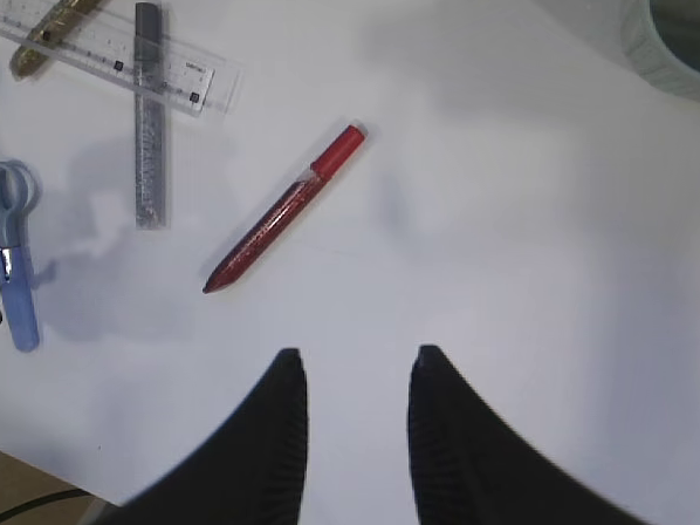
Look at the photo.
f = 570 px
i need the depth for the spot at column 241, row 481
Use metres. 0.07 m
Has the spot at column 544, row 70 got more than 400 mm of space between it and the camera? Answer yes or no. no
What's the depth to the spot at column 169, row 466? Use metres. 0.38 m
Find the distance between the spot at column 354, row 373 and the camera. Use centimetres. 34 cm
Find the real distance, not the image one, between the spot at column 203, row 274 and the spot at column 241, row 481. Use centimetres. 29 cm
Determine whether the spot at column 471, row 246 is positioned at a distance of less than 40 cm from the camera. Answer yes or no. yes
